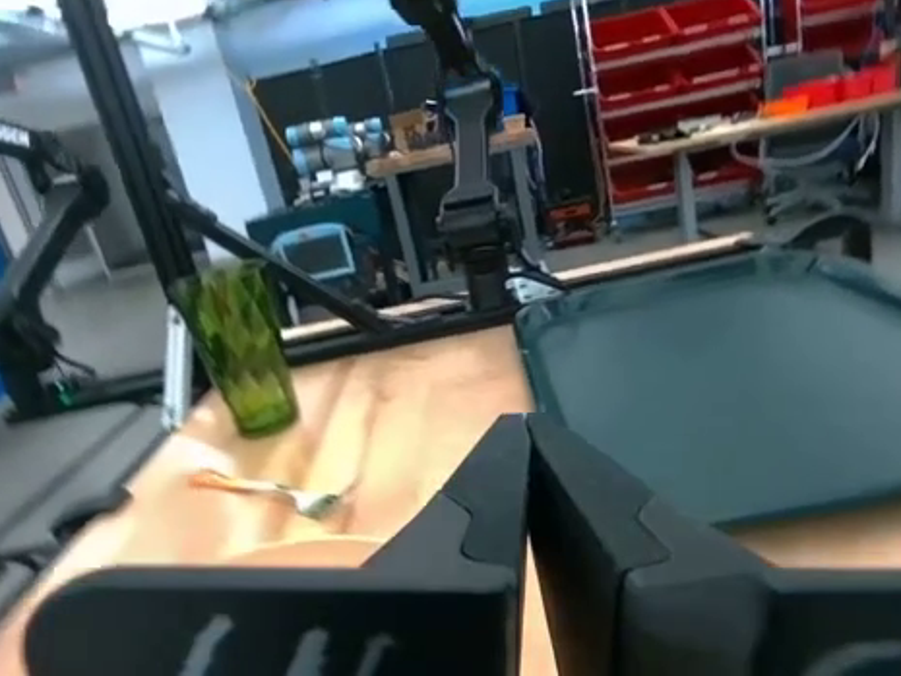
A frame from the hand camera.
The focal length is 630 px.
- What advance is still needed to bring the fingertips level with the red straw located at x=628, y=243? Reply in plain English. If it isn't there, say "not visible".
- not visible
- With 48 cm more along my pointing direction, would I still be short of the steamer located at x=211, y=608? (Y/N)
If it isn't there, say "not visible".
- not visible
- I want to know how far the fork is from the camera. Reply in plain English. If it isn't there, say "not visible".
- 47.7 cm.
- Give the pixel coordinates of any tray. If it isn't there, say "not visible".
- x=807, y=374
